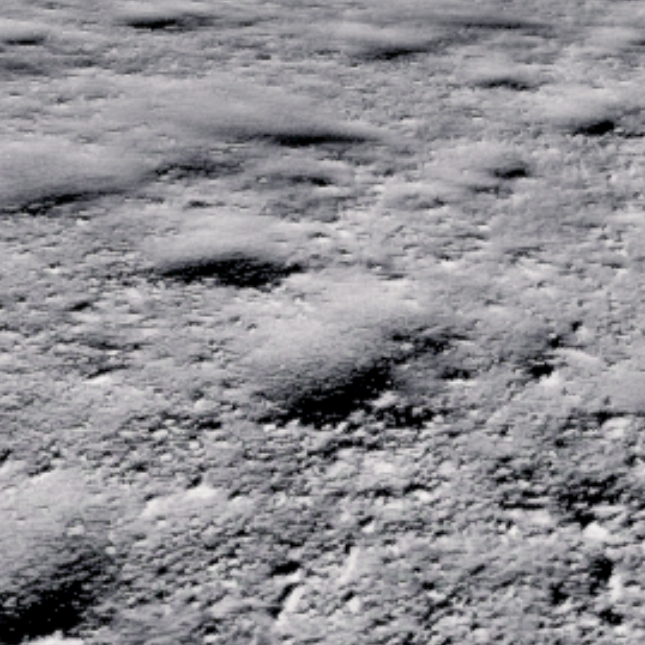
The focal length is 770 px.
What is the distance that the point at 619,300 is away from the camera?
12.3 ft

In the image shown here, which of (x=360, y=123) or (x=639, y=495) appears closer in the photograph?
(x=639, y=495)

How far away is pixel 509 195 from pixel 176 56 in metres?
3.38

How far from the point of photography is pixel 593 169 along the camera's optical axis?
5.38 metres

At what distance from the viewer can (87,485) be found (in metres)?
2.43

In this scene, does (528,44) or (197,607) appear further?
(528,44)

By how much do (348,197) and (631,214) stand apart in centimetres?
169

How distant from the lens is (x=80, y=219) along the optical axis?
4079 millimetres

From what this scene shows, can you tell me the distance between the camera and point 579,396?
3025mm

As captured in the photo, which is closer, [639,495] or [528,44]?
[639,495]

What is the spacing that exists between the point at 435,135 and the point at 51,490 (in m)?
4.10

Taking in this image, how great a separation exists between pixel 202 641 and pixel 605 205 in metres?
3.86

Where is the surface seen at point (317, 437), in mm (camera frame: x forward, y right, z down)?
(2722, -15, 423)

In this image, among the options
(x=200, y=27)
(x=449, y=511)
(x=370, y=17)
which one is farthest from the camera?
(x=370, y=17)

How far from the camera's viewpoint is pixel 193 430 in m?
2.71

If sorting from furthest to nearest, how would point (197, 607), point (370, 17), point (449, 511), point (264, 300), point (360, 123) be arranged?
1. point (370, 17)
2. point (360, 123)
3. point (264, 300)
4. point (449, 511)
5. point (197, 607)

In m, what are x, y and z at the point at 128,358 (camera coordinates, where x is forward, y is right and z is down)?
(3.06, -0.75, 0.16)

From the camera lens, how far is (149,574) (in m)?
2.13

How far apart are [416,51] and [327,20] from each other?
4.02ft

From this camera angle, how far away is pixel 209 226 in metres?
4.13

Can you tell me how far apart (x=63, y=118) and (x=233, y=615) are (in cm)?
416

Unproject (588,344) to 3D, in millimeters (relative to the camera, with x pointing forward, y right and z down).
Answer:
(3387, 1175, 113)

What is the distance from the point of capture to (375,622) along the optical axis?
2.01m
